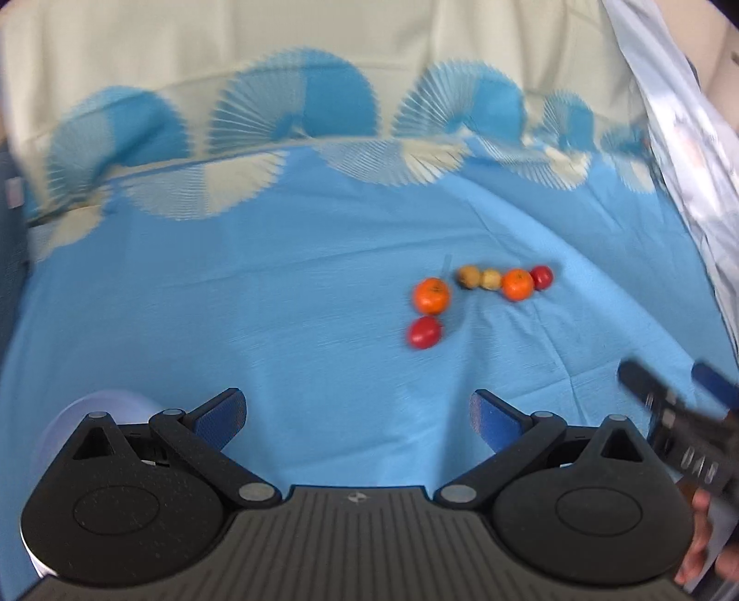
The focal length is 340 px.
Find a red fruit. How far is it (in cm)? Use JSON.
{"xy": [424, 332], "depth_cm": 30.3}
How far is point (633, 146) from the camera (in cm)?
61.8
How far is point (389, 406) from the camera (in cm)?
28.0
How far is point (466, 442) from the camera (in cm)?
26.0
